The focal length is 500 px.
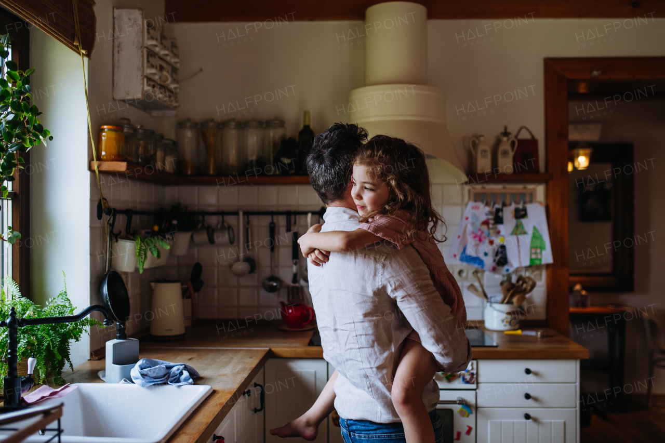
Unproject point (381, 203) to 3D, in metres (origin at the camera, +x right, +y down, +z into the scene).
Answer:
(0.12, -0.04, 1.20)

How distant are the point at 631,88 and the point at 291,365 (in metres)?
2.46

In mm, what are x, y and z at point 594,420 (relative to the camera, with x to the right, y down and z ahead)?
(1866, 1417, 3527)

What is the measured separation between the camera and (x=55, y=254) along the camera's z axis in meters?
1.92

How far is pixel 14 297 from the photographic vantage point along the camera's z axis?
1595mm

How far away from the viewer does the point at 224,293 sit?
2713 millimetres

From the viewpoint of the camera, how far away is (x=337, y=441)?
7.11 ft

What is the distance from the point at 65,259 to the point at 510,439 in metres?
1.99

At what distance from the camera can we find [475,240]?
8.67ft

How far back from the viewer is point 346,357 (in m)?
1.13

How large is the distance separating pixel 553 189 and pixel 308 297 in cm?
144

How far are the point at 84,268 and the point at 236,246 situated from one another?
3.01 feet

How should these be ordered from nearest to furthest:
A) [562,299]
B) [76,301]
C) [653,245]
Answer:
[76,301]
[562,299]
[653,245]

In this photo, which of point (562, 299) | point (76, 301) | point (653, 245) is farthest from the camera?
point (653, 245)

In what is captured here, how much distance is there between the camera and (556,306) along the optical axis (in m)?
2.63

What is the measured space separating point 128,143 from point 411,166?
1377mm

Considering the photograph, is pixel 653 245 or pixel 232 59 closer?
pixel 232 59

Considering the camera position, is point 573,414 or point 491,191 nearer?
point 573,414

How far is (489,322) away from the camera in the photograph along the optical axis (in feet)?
8.16

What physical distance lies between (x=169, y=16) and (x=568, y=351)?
2.63m

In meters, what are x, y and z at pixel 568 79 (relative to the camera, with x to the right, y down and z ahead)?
(1.28, -0.77, 2.68)

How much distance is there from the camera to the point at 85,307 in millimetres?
1911

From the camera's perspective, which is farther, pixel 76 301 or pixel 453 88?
pixel 453 88
